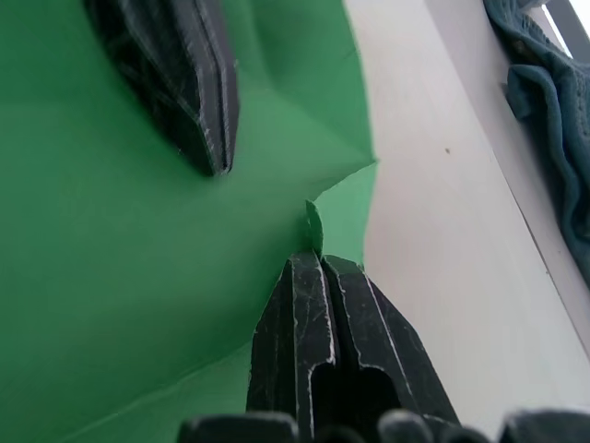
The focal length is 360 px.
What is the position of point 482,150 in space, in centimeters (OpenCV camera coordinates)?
(14.5, -5.2, 27.7)

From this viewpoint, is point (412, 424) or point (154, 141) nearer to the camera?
point (412, 424)

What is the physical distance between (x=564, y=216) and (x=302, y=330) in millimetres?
329

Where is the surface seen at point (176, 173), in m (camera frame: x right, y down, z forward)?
(-0.035, -0.013, 0.105)

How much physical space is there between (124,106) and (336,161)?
8.1 centimetres

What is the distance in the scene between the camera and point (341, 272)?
0.252 ft

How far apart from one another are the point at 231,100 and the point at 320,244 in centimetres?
4.8

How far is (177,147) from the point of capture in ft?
0.34

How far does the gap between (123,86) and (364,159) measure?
0.10 meters

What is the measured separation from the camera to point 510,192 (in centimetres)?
28.2

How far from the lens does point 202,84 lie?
3.65 inches

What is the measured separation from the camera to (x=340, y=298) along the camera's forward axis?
6.9 cm

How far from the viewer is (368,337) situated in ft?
0.20

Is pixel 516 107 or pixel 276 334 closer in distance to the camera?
pixel 276 334

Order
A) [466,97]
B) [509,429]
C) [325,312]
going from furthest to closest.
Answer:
[466,97], [325,312], [509,429]

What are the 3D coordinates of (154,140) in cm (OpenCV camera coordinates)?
(-4.0, -2.2, 10.3)

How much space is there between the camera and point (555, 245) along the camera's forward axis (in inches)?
11.79

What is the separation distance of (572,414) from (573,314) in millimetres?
300

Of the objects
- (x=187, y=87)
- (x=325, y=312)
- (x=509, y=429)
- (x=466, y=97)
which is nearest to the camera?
(x=509, y=429)

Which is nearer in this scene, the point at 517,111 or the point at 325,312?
the point at 325,312

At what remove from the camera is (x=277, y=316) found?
67 mm

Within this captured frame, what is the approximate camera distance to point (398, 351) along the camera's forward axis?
0.06m
